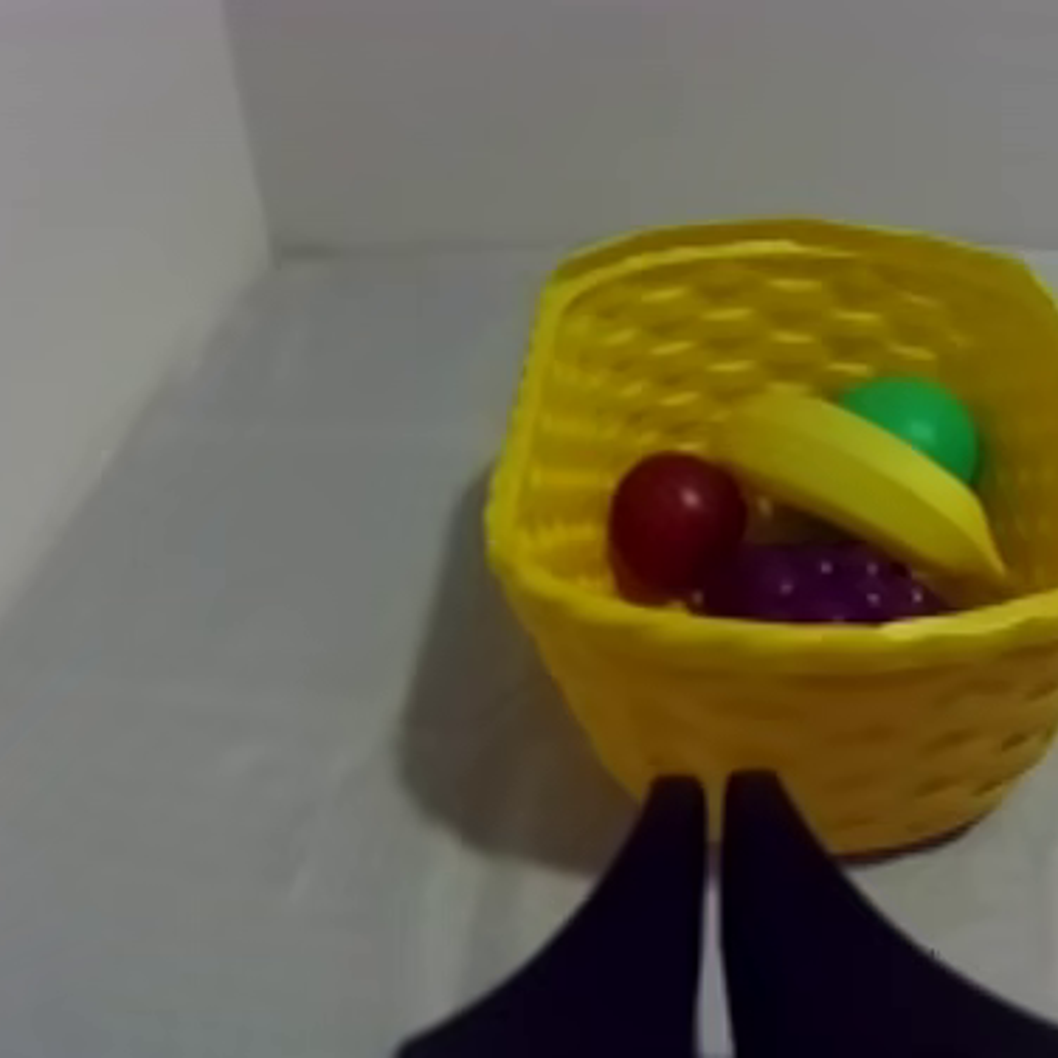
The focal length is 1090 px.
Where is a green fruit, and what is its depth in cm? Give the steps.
Location: (910, 423)
Endpoints: (868, 381), (982, 453)
Size in the image = sqrt((982 - 868)**2 + (453 - 381)**2) = 135 px
True size ~ 5.2 cm
Distance = focal length * true size / size in the image = 1090 * 5.2 / 135 = 42.0 cm
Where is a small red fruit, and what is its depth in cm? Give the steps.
Location: (673, 516)
Endpoints: (609, 529), (747, 529)
Size in the image = 747 - 609 = 138 px
True size ~ 5.1 cm
Distance = focal length * true size / size in the image = 1090 * 5.1 / 138 = 40.3 cm
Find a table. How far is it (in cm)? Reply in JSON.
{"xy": [164, 735], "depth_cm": 38.0}
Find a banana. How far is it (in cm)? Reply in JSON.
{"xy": [865, 479], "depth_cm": 37.0}
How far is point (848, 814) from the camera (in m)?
0.293
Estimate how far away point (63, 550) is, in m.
0.476
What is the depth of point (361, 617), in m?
0.426
